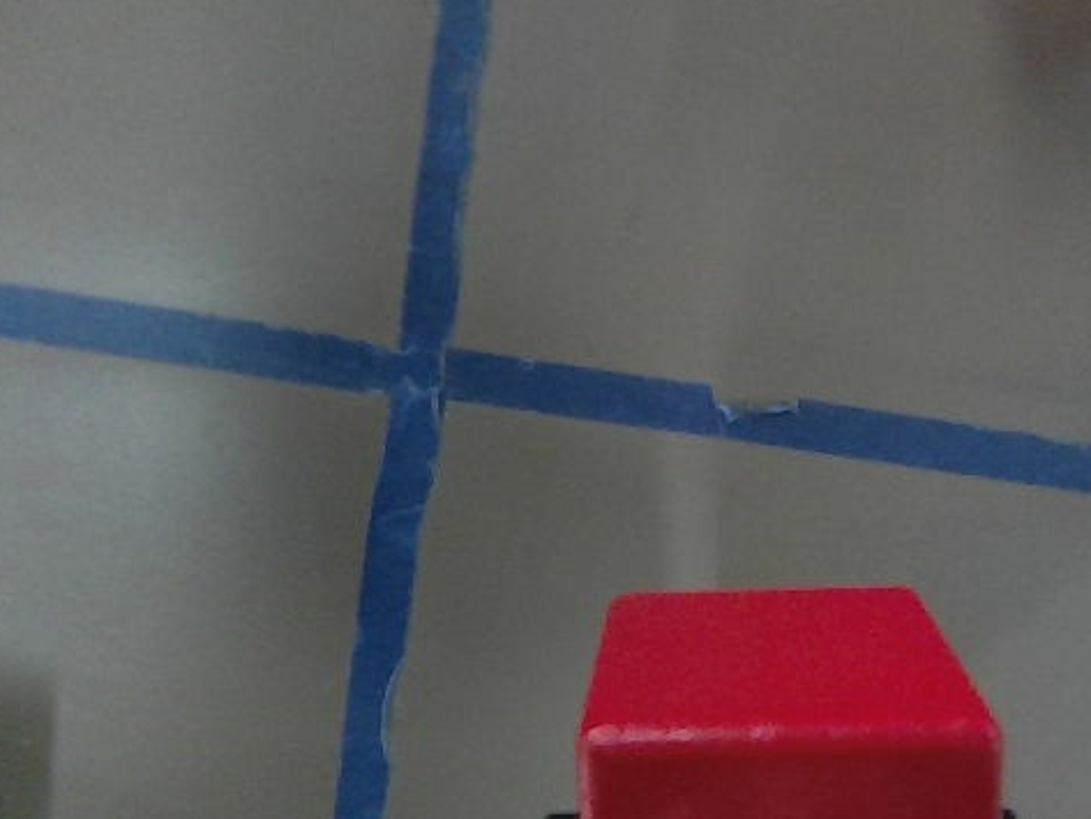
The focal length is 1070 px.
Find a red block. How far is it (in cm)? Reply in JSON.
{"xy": [789, 746], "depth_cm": 12.7}
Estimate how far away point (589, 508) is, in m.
0.204
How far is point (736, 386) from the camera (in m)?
0.201
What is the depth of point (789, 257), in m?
0.197
